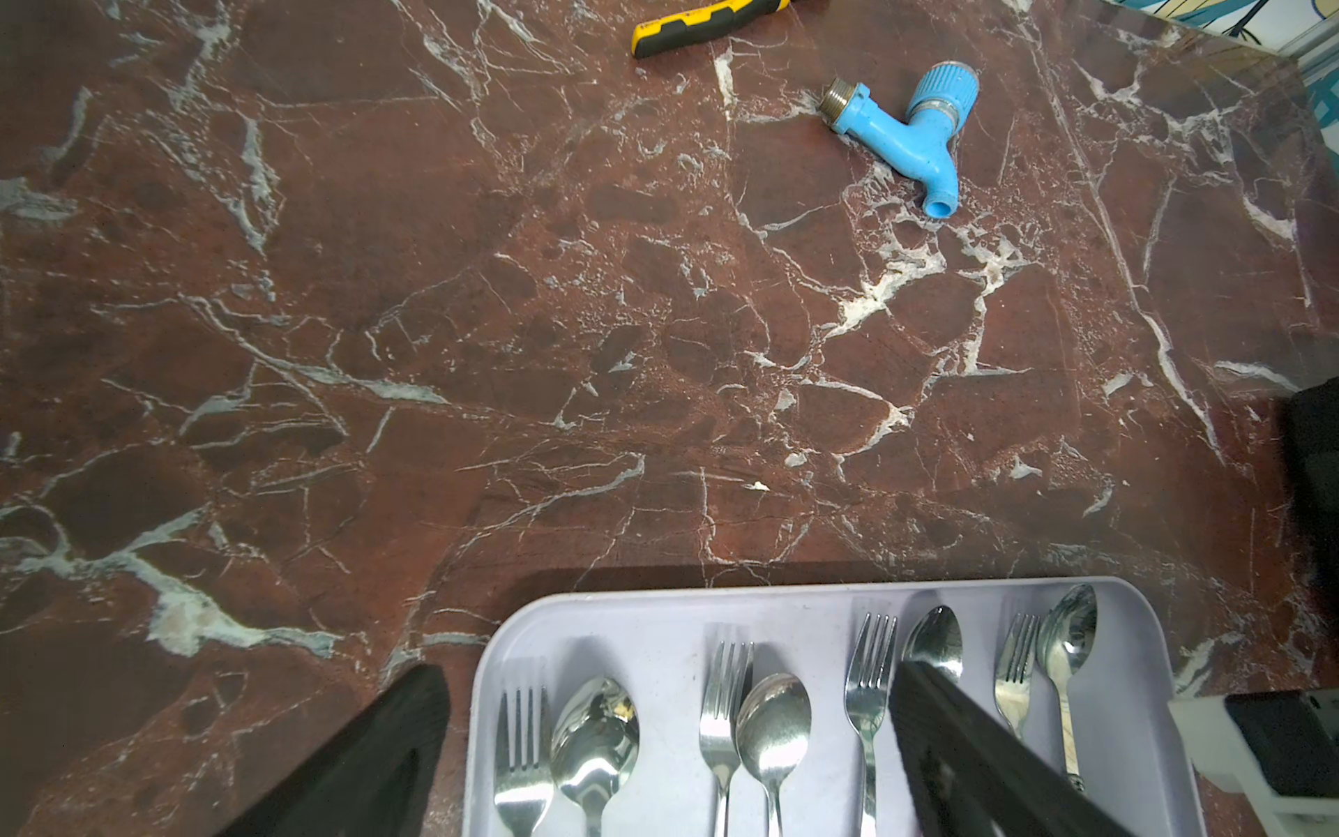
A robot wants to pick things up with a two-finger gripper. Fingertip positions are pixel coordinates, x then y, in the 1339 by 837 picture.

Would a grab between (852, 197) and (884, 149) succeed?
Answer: No

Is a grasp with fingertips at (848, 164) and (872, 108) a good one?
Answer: Yes

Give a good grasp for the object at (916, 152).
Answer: [[877, 171], [911, 78]]

